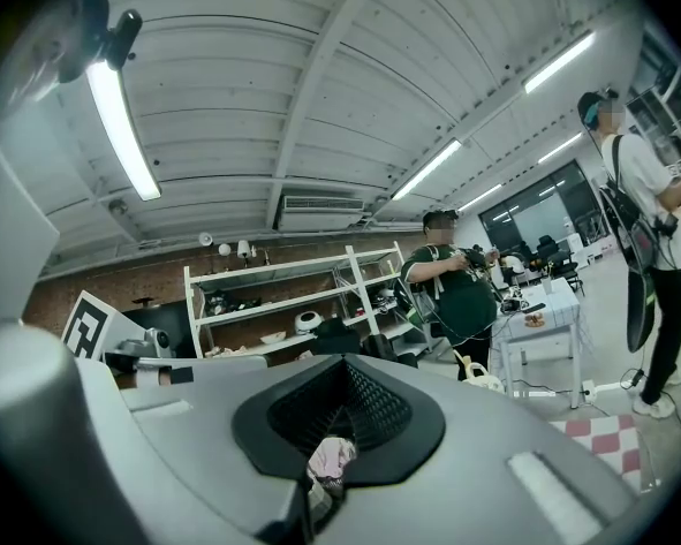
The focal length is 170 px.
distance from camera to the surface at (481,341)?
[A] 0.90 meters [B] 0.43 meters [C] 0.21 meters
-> A
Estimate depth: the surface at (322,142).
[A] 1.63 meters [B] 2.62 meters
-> A
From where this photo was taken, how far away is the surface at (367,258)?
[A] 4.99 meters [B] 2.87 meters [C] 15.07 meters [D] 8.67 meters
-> B
